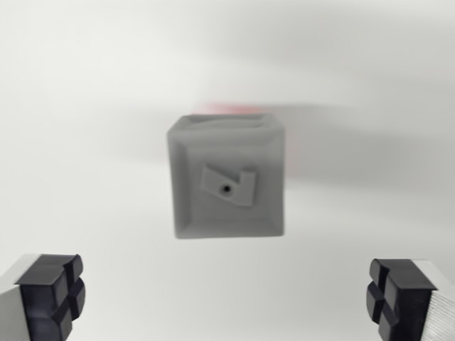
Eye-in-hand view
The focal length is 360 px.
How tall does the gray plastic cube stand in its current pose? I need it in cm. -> Approx. 10.7 centimetres
